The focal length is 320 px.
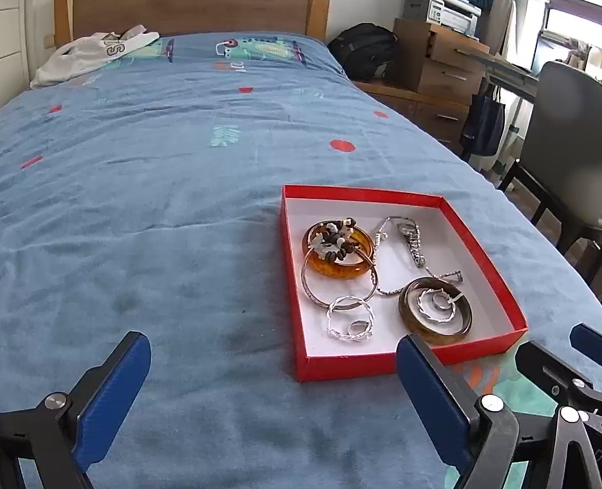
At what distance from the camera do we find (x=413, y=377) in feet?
0.326

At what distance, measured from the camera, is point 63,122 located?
510 millimetres

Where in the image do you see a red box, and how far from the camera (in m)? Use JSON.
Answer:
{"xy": [320, 367], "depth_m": 0.194}

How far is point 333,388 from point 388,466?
7.0 cm

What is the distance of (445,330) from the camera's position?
0.257 meters

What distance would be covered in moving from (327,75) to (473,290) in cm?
107.1

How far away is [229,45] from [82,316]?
130.2 centimetres

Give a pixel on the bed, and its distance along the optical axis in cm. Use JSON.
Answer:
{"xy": [144, 216], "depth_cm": 31.1}

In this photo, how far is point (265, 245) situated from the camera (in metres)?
0.301

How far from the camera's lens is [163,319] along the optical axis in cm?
22.4

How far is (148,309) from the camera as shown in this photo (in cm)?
22.9

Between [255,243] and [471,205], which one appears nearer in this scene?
[255,243]

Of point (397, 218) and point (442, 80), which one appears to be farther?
point (442, 80)

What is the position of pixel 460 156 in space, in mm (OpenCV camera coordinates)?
(1053, -569, 1819)

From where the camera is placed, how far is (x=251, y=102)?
663mm

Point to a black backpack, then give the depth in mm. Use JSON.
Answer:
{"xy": [364, 47], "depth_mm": 1402}

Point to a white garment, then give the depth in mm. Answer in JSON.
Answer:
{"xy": [92, 52], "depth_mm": 949}

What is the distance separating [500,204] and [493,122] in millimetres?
1335

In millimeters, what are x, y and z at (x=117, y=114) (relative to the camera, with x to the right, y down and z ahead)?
(-385, -281, 549)

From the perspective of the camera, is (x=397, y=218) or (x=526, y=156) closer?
(x=397, y=218)

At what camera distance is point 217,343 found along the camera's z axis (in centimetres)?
21.8

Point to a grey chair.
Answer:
[574,144]

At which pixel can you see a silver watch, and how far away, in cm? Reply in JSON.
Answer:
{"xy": [412, 239], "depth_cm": 34.7}
